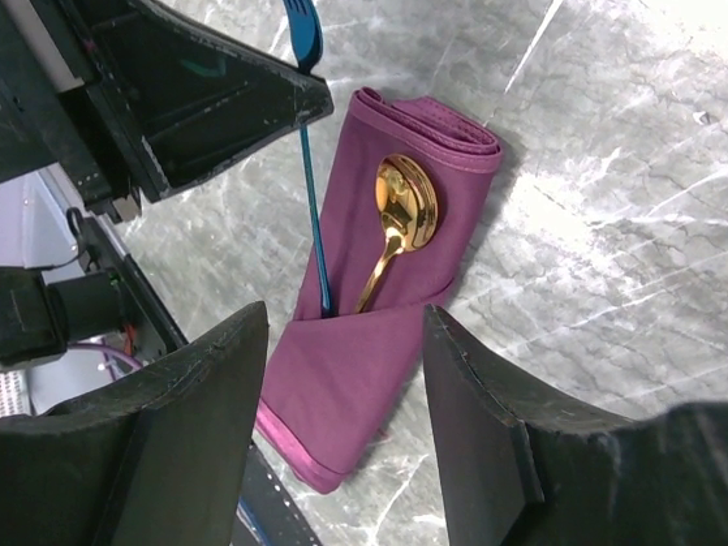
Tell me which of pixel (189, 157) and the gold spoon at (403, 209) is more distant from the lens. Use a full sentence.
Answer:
When pixel (189, 157) and the gold spoon at (403, 209) are compared by camera distance, the farther is the gold spoon at (403, 209).
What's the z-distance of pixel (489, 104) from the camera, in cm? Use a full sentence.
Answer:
From where the picture was taken, pixel (489, 104) is about 22.4 cm away.
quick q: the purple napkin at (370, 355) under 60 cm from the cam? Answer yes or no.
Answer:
yes
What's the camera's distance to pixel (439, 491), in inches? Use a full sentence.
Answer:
The range from the camera to pixel (439, 491) is 11.5 in.
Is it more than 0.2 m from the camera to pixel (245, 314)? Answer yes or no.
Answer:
no
